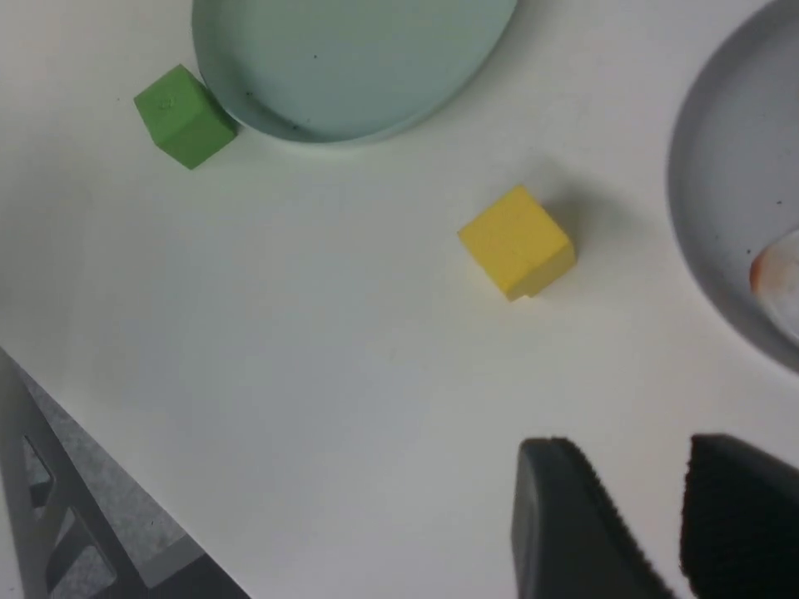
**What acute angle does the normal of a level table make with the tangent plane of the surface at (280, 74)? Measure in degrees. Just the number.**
90

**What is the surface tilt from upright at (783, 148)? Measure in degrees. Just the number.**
89

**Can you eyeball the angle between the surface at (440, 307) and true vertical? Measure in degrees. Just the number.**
90

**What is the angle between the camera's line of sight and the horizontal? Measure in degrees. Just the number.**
69

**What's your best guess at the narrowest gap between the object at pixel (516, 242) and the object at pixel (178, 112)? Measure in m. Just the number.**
0.154

